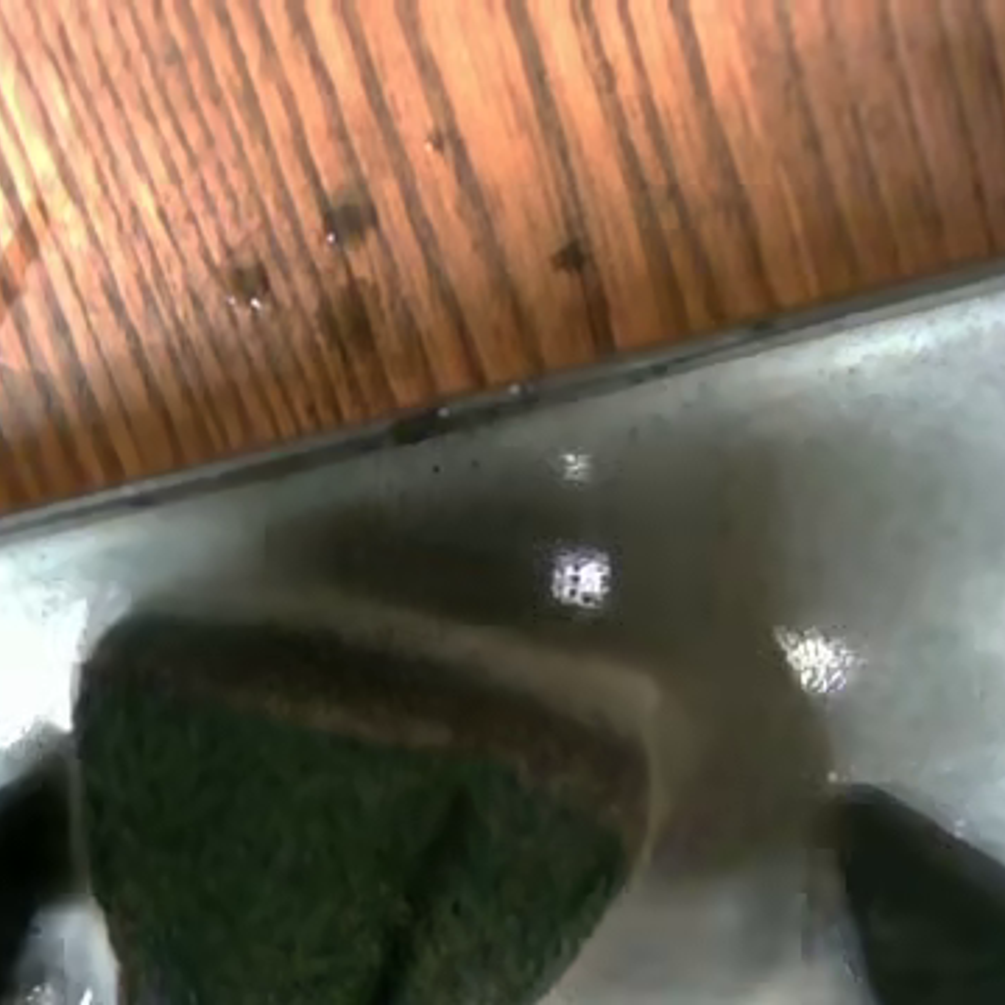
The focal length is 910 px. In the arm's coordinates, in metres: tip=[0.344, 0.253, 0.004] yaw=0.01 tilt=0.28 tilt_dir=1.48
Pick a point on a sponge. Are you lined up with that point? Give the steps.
Sponge: at (350, 822)
Spot straight below the gripper: (437, 825)
Error right in the image: about -0.009 m
Error up in the image: about 0.005 m
Image right, in the arm's axes = (cos(yaw), sin(yaw)) = (cos(0.01), sin(0.01)) = (1.000, 0.010)
Image up, in the arm's axes = (-sin(yaw), cos(yaw)) = (-0.010, 1.000)
Move = error right * image right + error up * image up = -0.009 * (1.000, 0.010) + 0.005 * (-0.010, 1.000) = (-0.009, 0.005) m
Goal = tip + move = (0.344, 0.253) + (-0.009, 0.005) = (0.335, 0.258) m
Distance to move = sqrt((-0.009)^2 + 0.005^2) = 0.010 m
Lined up (within 0.02 m)? 0.010 < 0.02, so yes
